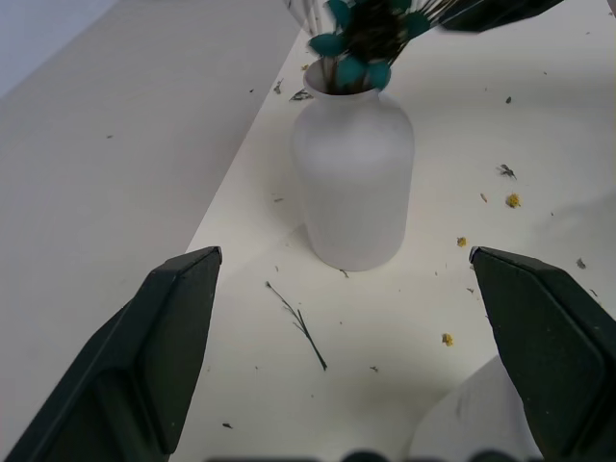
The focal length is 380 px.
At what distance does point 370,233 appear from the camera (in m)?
0.246

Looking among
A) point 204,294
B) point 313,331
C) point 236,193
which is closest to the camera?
point 204,294

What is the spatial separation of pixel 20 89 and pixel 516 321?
69.6 centimetres

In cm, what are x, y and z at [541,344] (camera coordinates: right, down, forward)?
(4.6, 2.1, 7.3)

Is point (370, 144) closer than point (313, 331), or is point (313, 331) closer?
point (370, 144)

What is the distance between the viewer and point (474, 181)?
32.8cm

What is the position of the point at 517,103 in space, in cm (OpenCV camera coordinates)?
(21.7, -13.8, 38.4)

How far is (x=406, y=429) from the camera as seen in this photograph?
0.220 metres

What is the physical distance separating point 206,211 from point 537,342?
0.312m

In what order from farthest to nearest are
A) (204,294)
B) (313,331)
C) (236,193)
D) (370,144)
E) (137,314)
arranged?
(236,193), (313,331), (370,144), (204,294), (137,314)

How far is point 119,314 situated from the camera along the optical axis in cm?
6.8

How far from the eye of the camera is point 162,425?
0.218 ft

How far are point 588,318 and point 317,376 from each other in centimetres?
20.2

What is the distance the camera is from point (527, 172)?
32.8 centimetres

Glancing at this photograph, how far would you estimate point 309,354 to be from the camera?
256 mm

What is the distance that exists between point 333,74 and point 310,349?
0.174 metres

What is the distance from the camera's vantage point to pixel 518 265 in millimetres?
83

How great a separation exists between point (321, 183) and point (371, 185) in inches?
1.14

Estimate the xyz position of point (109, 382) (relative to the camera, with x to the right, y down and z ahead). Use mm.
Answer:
(-31, 23, 59)

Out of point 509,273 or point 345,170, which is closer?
point 509,273

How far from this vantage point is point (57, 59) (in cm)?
58.7
